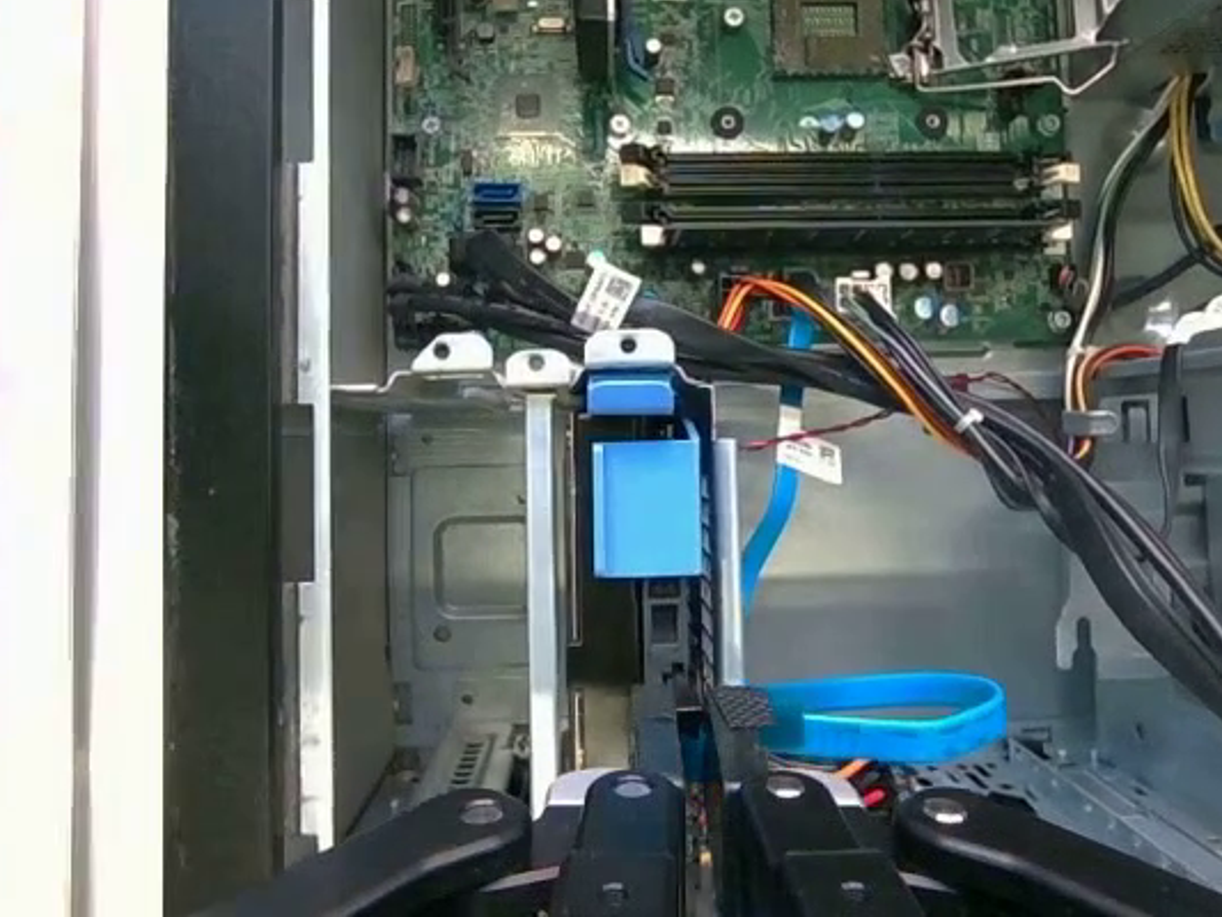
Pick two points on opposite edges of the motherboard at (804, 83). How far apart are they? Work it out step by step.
Real size ≈ 23.5 cm
Edges: (390, 83), (1051, 83)
Apparent size = 1051 - 390 = 661 px
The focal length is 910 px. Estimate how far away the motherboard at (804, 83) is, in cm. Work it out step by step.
Depth = focal length * real size / apparent size = 910 * 23.5 / 661 = 32.4 cm
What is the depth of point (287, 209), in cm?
16.3
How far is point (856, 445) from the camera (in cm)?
33.8
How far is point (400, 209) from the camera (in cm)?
31.1
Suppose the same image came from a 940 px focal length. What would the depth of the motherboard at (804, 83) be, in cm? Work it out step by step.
Depth = focal length * real size / apparent size = 940 * 23.5 / 661 = 33.4 cm
